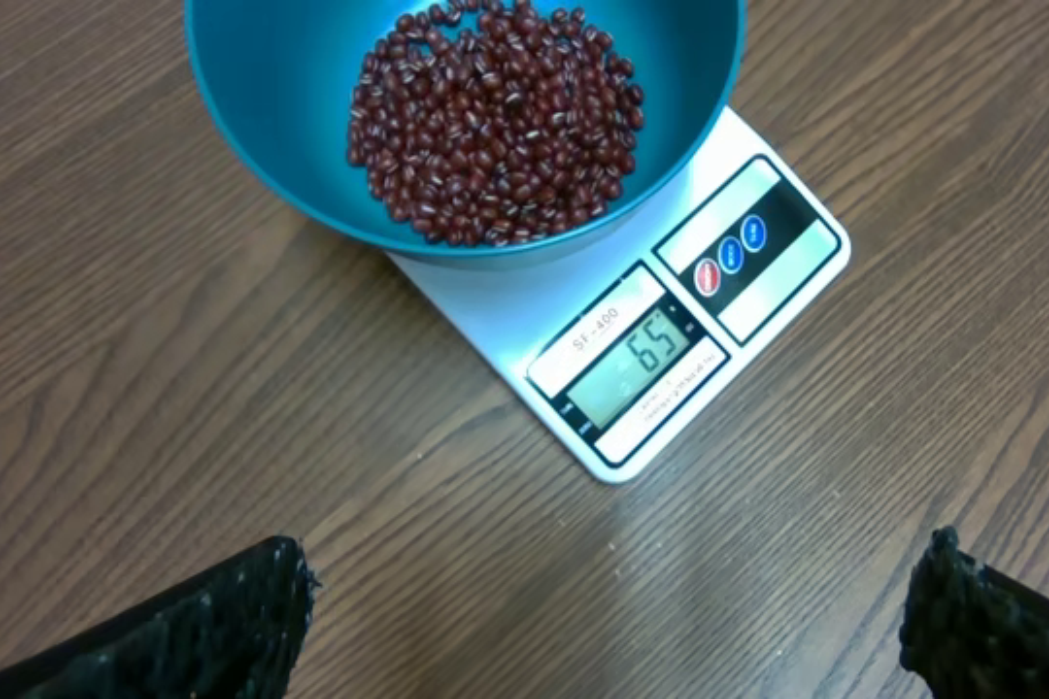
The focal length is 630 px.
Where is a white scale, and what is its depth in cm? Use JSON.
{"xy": [618, 329], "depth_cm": 25.8}
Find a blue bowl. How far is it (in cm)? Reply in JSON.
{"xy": [276, 49], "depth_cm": 21.4}
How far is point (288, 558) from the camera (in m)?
0.091
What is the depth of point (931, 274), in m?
0.293
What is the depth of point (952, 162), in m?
0.305
